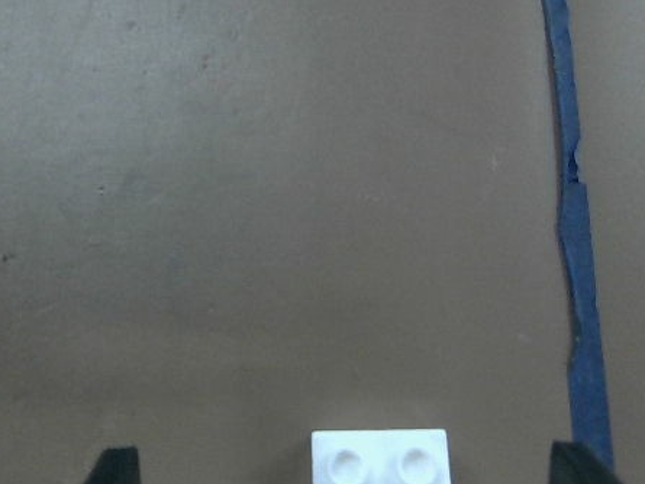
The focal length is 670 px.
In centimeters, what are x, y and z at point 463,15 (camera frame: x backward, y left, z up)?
(-19.9, -4.2, 6.8)

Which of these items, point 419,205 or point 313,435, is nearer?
point 313,435

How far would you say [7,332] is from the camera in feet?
0.590

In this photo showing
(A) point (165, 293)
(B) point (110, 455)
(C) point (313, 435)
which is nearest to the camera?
(B) point (110, 455)

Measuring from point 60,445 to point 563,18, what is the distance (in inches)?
7.32

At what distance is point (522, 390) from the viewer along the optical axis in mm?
180

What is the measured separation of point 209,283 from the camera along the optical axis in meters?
0.183

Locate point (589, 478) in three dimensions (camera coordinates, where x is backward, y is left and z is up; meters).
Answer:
(-0.132, -0.051, -0.045)

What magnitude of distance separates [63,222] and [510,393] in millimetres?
130

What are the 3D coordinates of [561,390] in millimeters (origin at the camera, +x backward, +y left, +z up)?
(-180, -63, -39)

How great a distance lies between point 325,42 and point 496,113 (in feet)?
0.177

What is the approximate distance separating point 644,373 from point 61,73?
0.183 meters

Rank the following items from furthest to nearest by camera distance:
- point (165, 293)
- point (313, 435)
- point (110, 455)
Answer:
1. point (165, 293)
2. point (313, 435)
3. point (110, 455)

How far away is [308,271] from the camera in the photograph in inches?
7.26

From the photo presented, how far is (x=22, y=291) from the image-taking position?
0.597ft

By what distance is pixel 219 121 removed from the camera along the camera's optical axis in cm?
19.2

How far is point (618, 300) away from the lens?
0.605 feet

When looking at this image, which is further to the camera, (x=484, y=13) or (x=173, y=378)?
(x=484, y=13)

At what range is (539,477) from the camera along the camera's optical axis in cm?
17.6

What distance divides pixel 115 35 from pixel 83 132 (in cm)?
3.2

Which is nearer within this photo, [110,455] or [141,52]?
[110,455]

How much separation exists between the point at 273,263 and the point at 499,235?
0.063m

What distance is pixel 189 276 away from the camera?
184 mm
